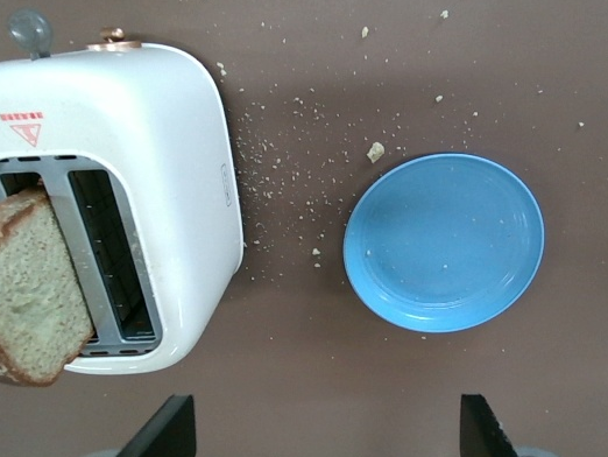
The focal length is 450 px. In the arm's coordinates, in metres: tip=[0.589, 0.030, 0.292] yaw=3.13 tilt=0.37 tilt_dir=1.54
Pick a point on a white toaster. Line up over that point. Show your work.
White toaster: pixel (156, 160)
Where the gripper would land: (348, 159)
Gap right in the image ≈ -0.113 m
Gap up in the image ≈ 0.049 m
Image right, in the arm's axes = (cos(yaw), sin(yaw)) = (cos(3.13), sin(3.13)) = (-1.000, 0.012)
Image up, in the arm's axes = (-sin(yaw), cos(yaw)) = (-0.012, -1.000)
Move = gap right × image right + gap up × image up = -0.113 × (-1.000, 0.012) + 0.049 × (-0.012, -1.000) = (0.112, -0.050) m
New position = tip + move = (0.589, 0.030) + (0.112, -0.050) = (0.701, -0.020) m
Length of the move = √(0.112² + (-0.050)²) = 0.123 m
Lined up before moving (within 0.02 m)? 0.123 ≥ 0.02, so no
